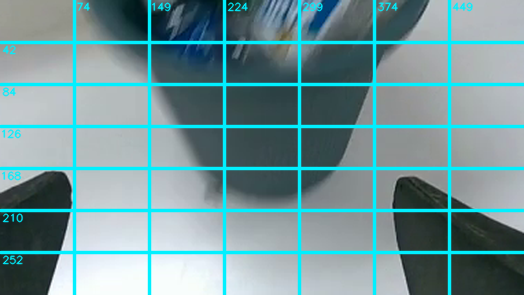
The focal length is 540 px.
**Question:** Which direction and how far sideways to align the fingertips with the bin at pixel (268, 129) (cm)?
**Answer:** 1.8 to the right

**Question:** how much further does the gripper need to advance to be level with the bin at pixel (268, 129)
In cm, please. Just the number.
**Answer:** 14.8

